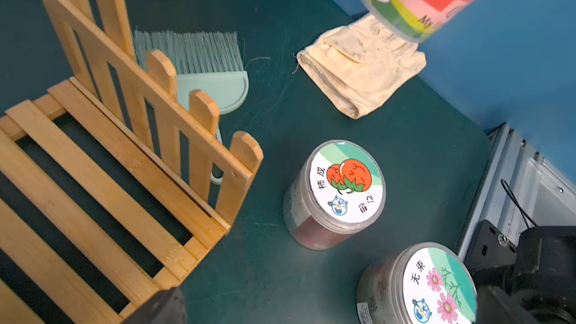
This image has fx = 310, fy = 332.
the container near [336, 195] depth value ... 0.274 metres
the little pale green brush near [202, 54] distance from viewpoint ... 0.379 metres
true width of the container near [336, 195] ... 0.077 metres
